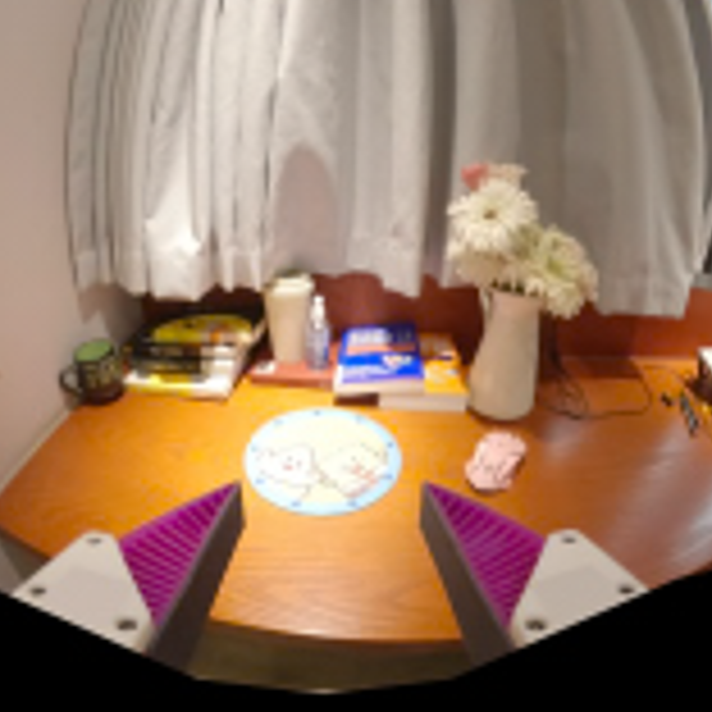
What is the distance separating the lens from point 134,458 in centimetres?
51.8

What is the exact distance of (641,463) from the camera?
51.2cm

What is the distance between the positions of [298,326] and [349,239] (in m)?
0.185

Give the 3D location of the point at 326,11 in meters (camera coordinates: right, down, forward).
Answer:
(-0.033, -0.528, 0.440)

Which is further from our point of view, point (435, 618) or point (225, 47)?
point (225, 47)

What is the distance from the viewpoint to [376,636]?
0.322m

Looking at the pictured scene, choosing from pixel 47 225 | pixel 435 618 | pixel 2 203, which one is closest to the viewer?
pixel 435 618

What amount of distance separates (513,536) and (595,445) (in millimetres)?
582

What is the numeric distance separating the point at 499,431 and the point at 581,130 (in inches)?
21.97

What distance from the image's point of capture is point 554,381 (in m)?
0.741

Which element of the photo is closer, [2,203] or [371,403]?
[2,203]

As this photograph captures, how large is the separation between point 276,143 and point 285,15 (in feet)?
0.707

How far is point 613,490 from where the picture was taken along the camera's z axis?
1.550ft

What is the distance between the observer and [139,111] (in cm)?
45.4

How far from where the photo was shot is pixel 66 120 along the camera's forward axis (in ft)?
1.502

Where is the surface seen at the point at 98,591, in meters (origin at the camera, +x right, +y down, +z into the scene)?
(-0.060, 0.059, 0.068)

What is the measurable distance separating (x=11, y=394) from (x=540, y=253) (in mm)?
815

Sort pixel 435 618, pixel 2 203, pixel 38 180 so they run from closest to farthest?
pixel 435 618 < pixel 2 203 < pixel 38 180

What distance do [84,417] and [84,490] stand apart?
0.620 ft

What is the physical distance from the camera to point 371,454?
1.849 ft

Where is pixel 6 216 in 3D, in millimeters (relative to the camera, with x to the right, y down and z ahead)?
(-520, -202, 393)

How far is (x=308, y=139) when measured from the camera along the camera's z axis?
1.744 ft

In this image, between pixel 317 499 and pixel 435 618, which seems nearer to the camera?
pixel 435 618
